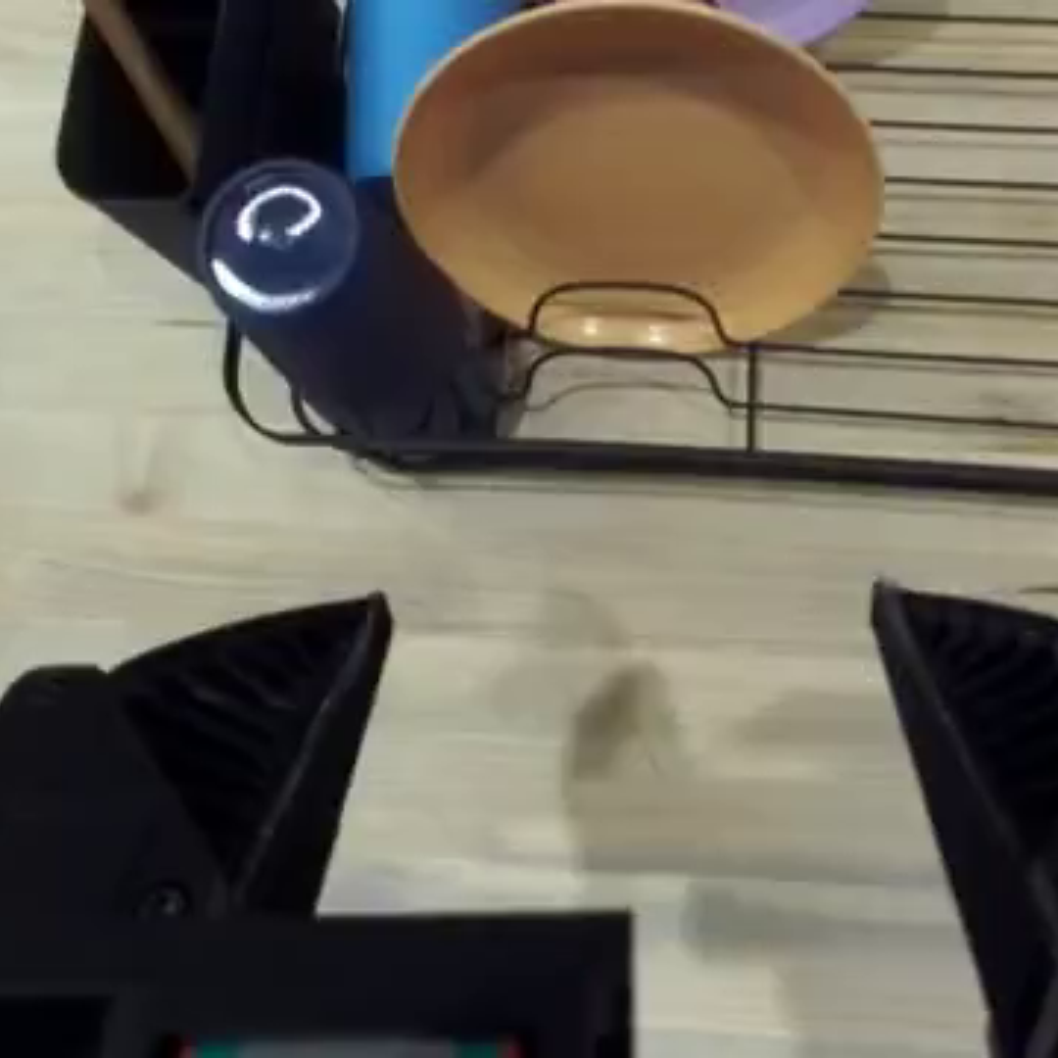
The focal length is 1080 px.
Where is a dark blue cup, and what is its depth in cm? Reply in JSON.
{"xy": [330, 292], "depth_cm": 31.8}
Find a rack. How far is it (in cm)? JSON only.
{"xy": [1056, 354], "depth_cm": 46.2}
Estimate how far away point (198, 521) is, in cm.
47.2
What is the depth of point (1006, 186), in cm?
47.9
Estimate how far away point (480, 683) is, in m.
0.449
